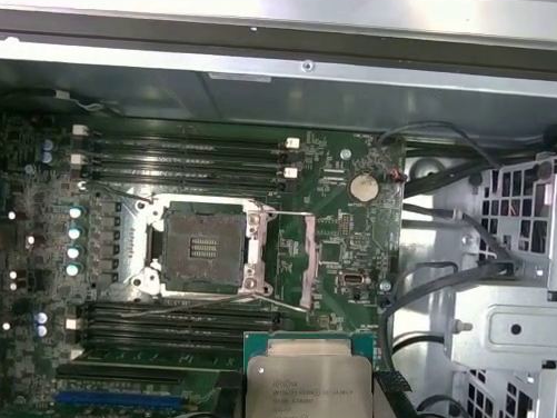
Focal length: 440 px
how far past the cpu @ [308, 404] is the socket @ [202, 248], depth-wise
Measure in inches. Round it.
approximately 7 inches
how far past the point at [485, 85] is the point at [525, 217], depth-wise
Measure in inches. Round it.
approximately 4 inches
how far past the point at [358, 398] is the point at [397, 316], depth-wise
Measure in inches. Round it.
approximately 8 inches
